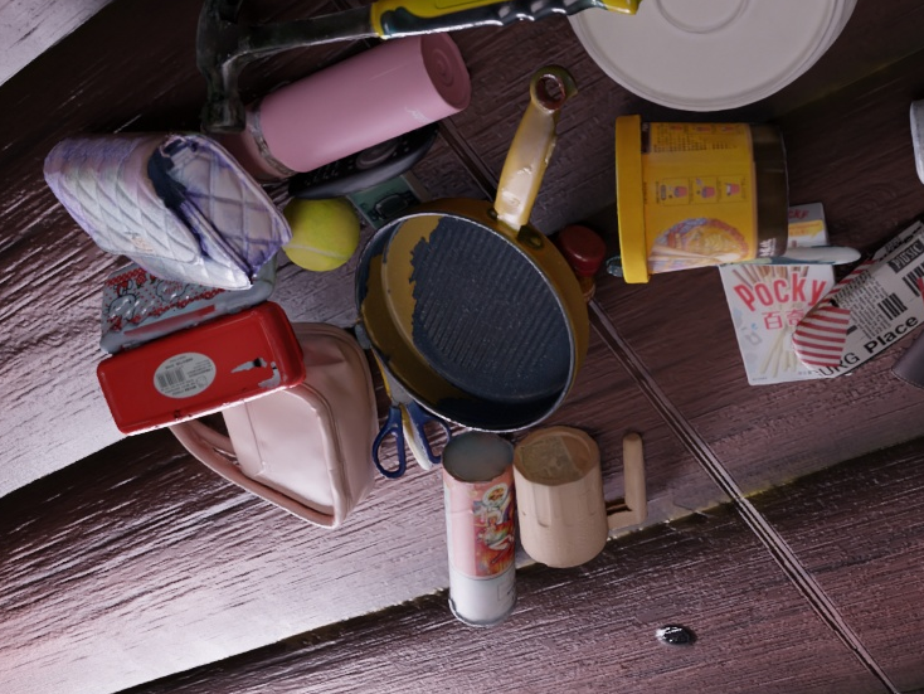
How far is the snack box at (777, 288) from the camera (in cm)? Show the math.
Opposite edges: (790, 208), (820, 379)
Actual size across the line of sight ≈ 13.7 cm
Size in the image = √((820 − 790)² + (379 − 208)²) = 174 px
Focal length ≈ 1160 px
Distance = focal length × actual size ÷ size in the image = 1160 × 13.7 ÷ 174 = 91.3 cm
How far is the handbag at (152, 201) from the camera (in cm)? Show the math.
Opposite edges: (73, 137), (249, 288)
Actual size across the line of sight ≈ 17.9 cm
Size in the image = √((249 − 73)² + (288 − 137)²) = 232 px
Distance = focal length × actual size ÷ size in the image = 1160 × 17.9 ÷ 232 = 89.5 cm
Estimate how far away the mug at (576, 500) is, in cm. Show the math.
Opposite edges: (569, 426), (569, 568)
Actual size across the line of sight ≈ 13.1 cm
Size in the image = 568 − 426 = 142 px
Distance = focal length × actual size ÷ size in the image = 1160 × 13.1 ÷ 142 = 107.0 cm
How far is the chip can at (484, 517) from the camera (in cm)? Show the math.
Opposite edges: (476, 431), (483, 626)
Actual size across the line of sight ≈ 19.1 cm
Size in the image = √((483 − 476)² + (626 − 431)²) = 195 px
Distance = focal length × actual size ÷ size in the image = 1160 × 19.1 ÷ 195 = 113.6 cm
